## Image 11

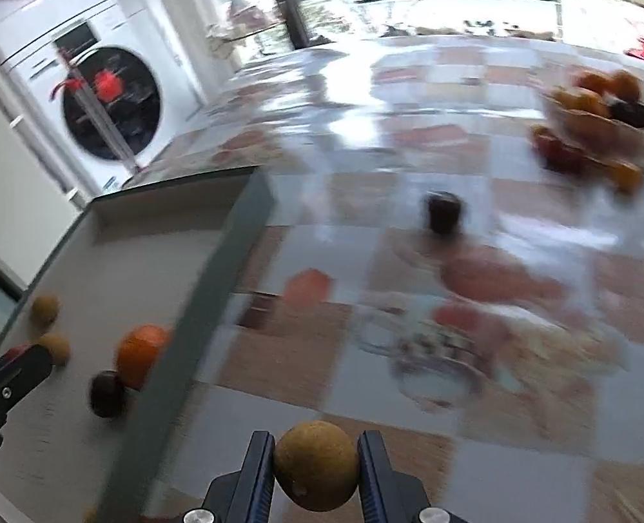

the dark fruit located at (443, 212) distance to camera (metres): 0.228
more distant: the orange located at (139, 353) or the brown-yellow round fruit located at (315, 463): orange
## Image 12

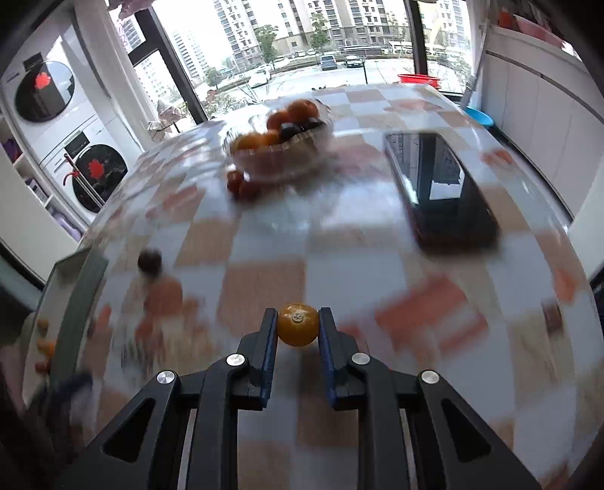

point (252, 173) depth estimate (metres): 0.225
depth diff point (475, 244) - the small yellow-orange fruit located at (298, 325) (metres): 0.024
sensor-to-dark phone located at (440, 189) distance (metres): 0.161
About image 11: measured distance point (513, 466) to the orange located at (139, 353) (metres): 0.193
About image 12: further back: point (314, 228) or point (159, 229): point (159, 229)
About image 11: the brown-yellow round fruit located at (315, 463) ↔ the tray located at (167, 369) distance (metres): 0.125
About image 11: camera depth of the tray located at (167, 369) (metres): 0.189
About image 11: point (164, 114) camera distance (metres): 1.586
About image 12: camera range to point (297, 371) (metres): 0.122
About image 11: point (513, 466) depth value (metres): 0.136
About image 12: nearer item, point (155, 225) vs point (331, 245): point (331, 245)
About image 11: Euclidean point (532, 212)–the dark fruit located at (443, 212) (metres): 0.065
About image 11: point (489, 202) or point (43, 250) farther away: point (43, 250)
